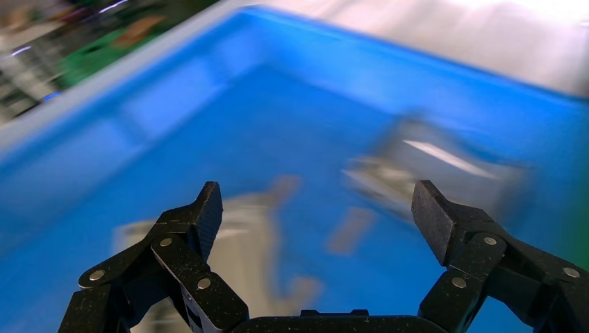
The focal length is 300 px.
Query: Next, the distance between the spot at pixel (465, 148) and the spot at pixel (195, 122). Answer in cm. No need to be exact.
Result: Somewhere around 30 centimetres.
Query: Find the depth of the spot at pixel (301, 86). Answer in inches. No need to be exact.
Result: It's 15 inches away.
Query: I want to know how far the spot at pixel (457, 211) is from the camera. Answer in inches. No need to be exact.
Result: I'd say 5 inches.
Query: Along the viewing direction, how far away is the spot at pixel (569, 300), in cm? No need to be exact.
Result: I'd estimate 8 centimetres.
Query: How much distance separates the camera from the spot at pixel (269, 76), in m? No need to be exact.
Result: About 0.41 metres from the camera.
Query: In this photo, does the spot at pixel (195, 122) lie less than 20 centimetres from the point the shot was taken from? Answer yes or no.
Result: No
